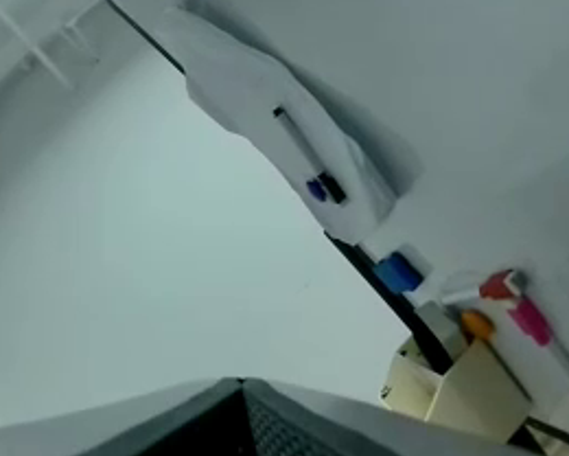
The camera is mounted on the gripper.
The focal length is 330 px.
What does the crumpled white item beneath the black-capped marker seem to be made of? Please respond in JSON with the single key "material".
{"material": "cloth or paper"}

What distance is the spot at pixel (419, 367) from the camera at? Round it. Reply in plain English.
It's 34 cm away.

How far off is the box @ (465, 391) from whoever took this picture? Round it. Reply in plain English.
About 27 cm from the camera.

does the spot at pixel (44, 121) exceed 71 cm in distance from the camera
Return a boolean.
true

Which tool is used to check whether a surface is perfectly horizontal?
A spirit level

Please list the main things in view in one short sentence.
The photo shows a white board, a crumpled white item, several markers, a small blue block and a cream-coloured open container.

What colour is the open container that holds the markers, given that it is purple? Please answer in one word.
Cream

Roughly how far is the box @ (465, 391) from the spot at pixel (416, 375) in the actual scene? Round it. Reply in plain English.
That's roughly 11 cm.

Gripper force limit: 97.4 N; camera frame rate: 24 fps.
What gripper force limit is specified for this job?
97.4 N

